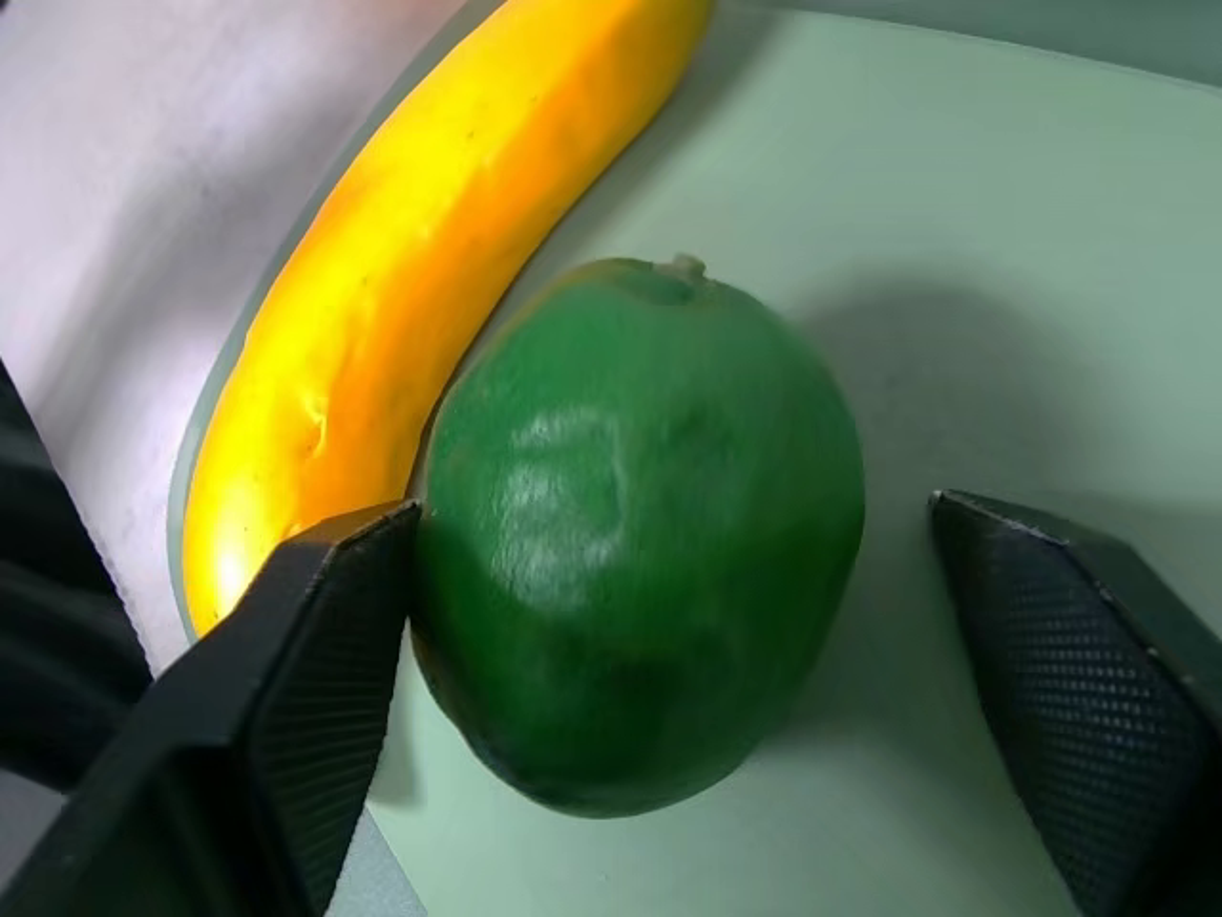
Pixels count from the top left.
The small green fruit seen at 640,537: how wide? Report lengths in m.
0.052
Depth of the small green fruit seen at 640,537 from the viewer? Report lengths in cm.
7.1
